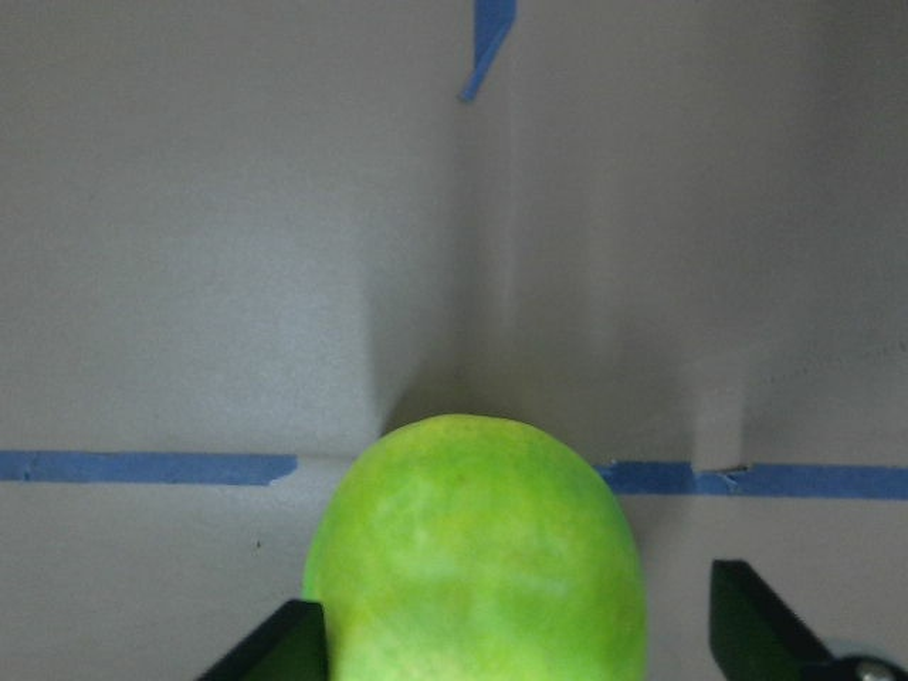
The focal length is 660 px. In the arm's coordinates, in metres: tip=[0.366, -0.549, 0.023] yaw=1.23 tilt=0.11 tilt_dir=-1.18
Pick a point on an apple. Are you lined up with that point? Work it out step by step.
Apple: at (475, 555)
Spot straight below the gripper: (506, 525)
Offset right in the image: about -0.005 m
Offset up in the image: about 0.024 m, ignoring height (the point only appears below the landing spot because of the viewpoint)
Image right, in the arm's axes = (cos(yaw), sin(yaw)) = (cos(1.23), sin(1.23)) = (0.334, 0.942)
Image up, in the arm's axes = (-sin(yaw), cos(yaw)) = (-0.942, 0.334)
Move = offset right * image right + offset up * image up = -0.005 * (0.334, 0.942) + 0.024 * (-0.942, 0.334) = (-0.024, 0.003) m
Goal = tip + move = (0.366, -0.549) + (-0.024, 0.003) = (0.342, -0.546) m
Length of the move = sqrt((-0.024)^2 + 0.003^2) = 0.024 m
Lined up (within 0.02 m)? 0.024 >= 0.02, so no
